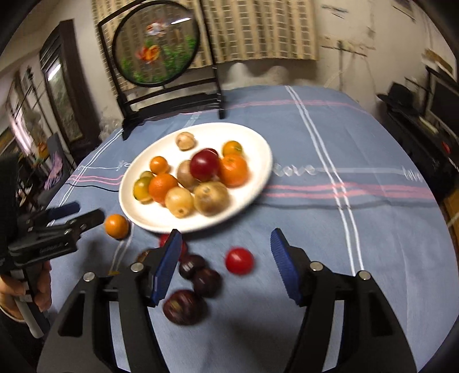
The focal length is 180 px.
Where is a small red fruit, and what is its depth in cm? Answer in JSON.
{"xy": [239, 260], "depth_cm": 15.8}
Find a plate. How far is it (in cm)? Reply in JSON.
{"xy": [258, 160], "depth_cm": 26.6}
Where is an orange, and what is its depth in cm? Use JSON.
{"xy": [116, 226], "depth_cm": 21.2}
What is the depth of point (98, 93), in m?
1.097
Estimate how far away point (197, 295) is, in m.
0.147
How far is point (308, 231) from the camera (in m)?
0.187
